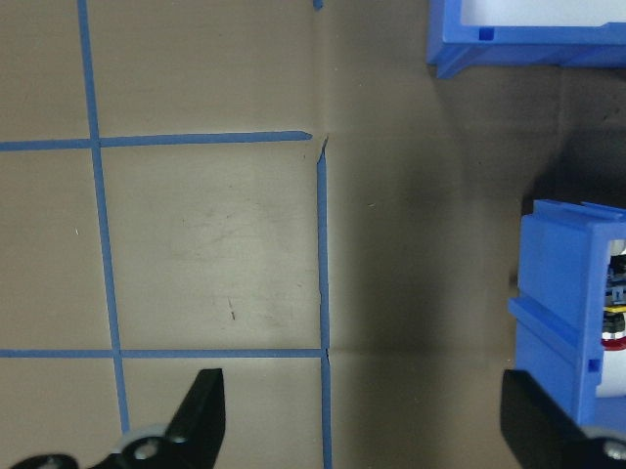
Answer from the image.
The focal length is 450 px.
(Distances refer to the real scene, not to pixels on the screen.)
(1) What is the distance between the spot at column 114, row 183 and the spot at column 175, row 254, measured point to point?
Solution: Roughly 10.0 centimetres
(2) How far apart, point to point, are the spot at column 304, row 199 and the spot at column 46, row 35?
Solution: Roughly 31.6 centimetres
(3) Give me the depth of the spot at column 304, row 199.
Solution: Roughly 47.6 centimetres
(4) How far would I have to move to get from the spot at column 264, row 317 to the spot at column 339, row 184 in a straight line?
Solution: Roughly 16.8 centimetres
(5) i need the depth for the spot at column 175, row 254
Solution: Roughly 49.5 centimetres
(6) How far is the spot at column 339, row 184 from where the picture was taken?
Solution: Roughly 47.1 centimetres
